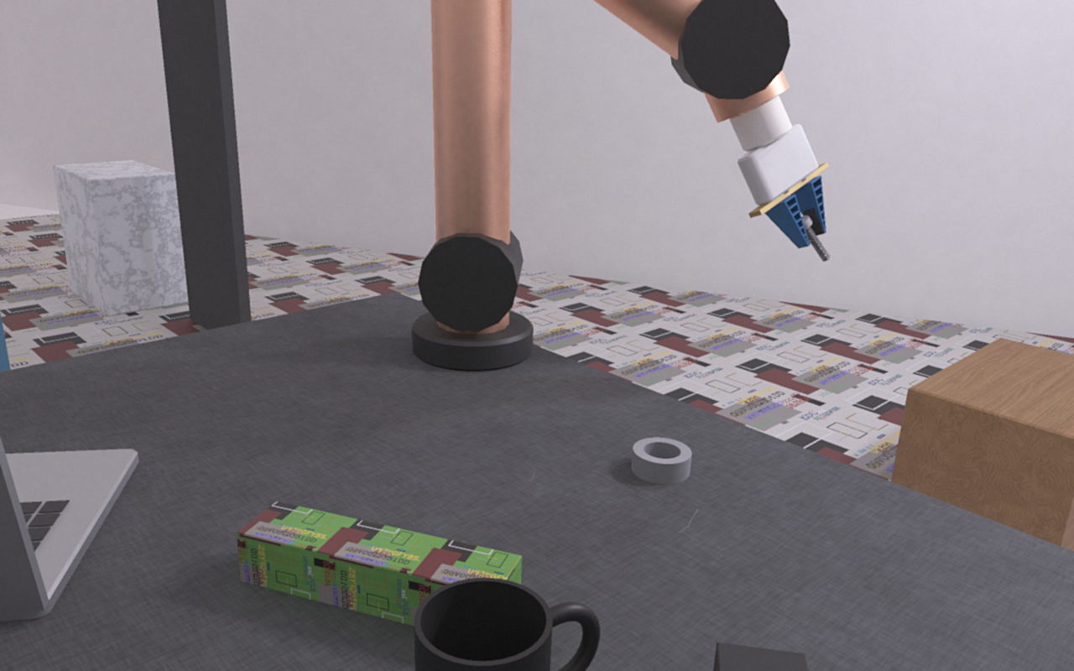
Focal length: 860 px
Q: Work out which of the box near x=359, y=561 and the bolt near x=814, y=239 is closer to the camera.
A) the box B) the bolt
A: A)
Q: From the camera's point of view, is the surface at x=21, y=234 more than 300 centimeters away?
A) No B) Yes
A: B)
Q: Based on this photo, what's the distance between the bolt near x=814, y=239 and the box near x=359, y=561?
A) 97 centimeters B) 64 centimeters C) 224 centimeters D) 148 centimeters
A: B)
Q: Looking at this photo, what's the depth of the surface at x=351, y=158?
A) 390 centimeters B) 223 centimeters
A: A)
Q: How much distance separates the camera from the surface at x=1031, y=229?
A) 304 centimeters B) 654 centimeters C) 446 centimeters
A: A)
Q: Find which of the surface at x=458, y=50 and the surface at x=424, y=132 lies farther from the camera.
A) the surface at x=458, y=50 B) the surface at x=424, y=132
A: B)
